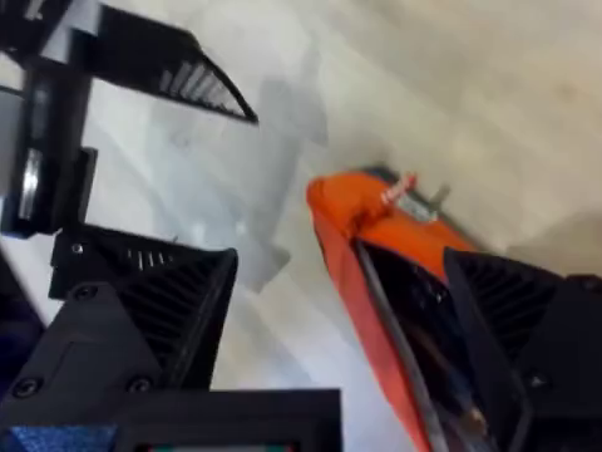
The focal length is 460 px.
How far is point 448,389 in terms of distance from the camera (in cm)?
29.7

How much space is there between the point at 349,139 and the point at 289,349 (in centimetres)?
18.4

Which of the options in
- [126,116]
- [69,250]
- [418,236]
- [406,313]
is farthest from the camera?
[126,116]

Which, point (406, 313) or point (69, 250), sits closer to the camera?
point (69, 250)

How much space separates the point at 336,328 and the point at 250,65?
9.88 inches

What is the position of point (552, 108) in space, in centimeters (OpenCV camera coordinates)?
(16.8, -7.9, 29.4)

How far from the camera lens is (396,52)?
1.159 ft

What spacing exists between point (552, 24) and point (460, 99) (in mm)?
75

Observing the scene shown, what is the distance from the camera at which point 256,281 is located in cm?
41.6

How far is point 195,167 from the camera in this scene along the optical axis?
461 millimetres

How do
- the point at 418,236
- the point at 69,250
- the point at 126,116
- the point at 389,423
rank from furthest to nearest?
the point at 126,116 > the point at 389,423 > the point at 69,250 > the point at 418,236

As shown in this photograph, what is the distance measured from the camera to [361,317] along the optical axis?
28.8 centimetres

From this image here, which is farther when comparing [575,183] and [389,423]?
[389,423]

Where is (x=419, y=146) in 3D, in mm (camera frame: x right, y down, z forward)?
(90, -61, 342)

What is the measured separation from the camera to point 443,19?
334 mm

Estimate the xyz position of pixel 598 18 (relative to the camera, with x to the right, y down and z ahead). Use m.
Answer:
(0.192, -0.134, 0.280)

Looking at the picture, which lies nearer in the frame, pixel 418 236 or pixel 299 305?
pixel 418 236

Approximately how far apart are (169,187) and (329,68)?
0.204 m

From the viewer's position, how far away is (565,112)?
11.44 inches

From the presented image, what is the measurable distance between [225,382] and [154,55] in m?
0.290

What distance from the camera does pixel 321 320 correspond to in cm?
38.1

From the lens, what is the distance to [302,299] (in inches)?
15.38

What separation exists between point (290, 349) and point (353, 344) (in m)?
0.060
